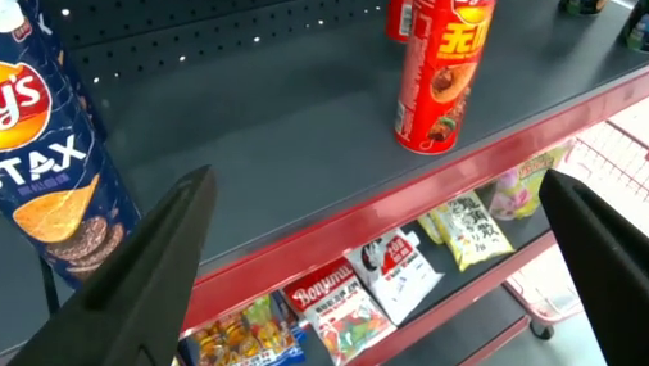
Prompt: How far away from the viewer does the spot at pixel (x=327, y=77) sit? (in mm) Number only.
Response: 524

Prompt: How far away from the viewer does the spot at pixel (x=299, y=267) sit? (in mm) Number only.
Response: 364

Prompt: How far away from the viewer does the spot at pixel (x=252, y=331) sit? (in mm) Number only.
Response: 685

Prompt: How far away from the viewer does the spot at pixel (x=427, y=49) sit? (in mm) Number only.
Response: 360

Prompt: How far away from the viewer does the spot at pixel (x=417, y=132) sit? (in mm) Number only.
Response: 415

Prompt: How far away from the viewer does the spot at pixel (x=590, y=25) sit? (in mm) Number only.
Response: 638

